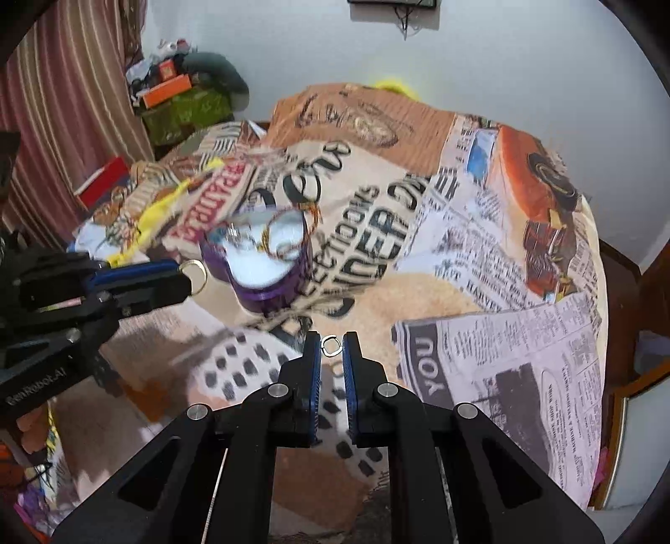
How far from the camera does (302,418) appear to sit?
0.228 feet

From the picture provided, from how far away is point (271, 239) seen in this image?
0.227 metres

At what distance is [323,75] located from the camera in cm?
105.8

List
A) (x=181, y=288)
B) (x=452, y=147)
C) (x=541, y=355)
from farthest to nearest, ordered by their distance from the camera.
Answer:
1. (x=452, y=147)
2. (x=541, y=355)
3. (x=181, y=288)

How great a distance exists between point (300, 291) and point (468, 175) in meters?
0.323

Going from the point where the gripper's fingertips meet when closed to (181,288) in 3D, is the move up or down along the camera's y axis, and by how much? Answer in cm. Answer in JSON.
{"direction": "up", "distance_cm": 3.1}

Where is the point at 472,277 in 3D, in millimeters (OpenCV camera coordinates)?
(129, 1, 203)

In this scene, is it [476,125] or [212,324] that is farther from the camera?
[476,125]

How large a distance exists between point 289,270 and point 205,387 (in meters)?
0.102

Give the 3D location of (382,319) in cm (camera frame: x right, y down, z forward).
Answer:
(3.8, 3.0, 17.4)

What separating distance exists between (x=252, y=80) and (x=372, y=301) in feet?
5.392

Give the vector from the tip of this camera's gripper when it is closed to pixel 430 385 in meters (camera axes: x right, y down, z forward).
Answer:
(0.067, 0.034, 0.020)

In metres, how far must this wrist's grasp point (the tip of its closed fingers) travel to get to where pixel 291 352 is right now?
0.036

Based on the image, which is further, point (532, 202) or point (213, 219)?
point (532, 202)

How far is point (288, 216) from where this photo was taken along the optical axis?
0.778 ft

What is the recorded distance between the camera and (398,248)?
0.824 feet

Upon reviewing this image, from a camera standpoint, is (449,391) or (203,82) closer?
(449,391)

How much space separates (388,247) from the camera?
253 millimetres

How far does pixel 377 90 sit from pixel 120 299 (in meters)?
0.720

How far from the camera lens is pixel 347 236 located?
26.3cm

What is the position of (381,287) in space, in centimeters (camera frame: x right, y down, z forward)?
(4.3, 0.8, 19.7)

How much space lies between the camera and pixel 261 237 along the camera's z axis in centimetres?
23.0

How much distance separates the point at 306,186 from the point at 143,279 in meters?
0.218

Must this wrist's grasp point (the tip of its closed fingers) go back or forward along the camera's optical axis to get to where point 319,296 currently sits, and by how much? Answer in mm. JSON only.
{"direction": "forward", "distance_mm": 85}

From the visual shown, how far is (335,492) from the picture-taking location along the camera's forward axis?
10.1cm

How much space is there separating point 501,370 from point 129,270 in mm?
266

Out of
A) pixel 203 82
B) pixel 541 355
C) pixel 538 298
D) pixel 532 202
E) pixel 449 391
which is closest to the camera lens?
pixel 449 391
